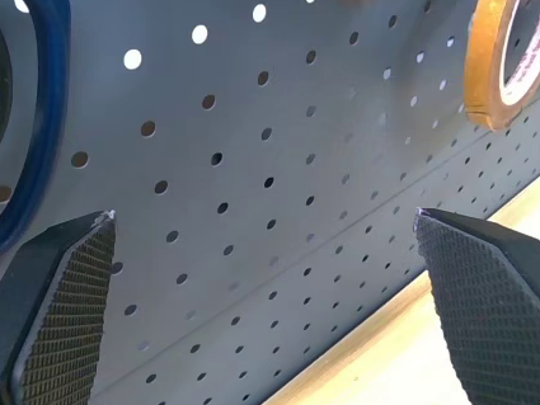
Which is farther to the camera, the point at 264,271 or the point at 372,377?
the point at 372,377

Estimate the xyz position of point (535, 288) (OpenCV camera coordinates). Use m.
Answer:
(0.037, 0.012, 0.074)

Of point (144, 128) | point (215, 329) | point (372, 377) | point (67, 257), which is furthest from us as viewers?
point (372, 377)

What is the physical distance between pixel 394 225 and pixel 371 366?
89mm

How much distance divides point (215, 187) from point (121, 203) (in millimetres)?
39

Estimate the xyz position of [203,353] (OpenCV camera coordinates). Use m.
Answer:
(-0.032, 0.074, 0.245)

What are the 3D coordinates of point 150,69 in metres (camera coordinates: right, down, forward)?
(-0.035, -0.039, 0.142)

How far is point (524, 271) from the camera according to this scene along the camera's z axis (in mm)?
77

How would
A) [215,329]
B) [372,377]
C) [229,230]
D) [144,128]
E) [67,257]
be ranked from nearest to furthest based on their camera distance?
[67,257]
[144,128]
[229,230]
[215,329]
[372,377]

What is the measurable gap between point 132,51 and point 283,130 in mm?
76

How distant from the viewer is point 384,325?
1.116 feet

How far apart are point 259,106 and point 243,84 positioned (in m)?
0.013

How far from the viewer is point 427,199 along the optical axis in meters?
0.321

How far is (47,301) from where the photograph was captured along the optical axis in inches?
2.66

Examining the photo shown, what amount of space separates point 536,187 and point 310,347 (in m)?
0.254

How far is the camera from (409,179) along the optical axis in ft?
0.955

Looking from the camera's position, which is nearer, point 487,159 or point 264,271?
point 264,271

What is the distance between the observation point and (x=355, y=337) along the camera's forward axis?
0.335 metres

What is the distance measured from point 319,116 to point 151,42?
88 mm

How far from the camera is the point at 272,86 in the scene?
17.9cm

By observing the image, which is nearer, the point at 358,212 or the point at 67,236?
the point at 67,236

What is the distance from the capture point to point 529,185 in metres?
0.438

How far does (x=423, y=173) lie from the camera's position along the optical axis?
0.299 meters
